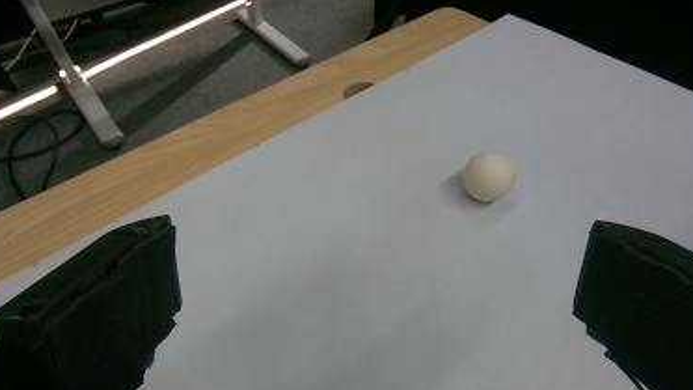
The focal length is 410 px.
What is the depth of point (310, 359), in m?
0.26
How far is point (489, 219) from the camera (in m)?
0.33
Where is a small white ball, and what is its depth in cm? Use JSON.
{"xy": [489, 172], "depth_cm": 31.3}
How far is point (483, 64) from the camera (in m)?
0.47
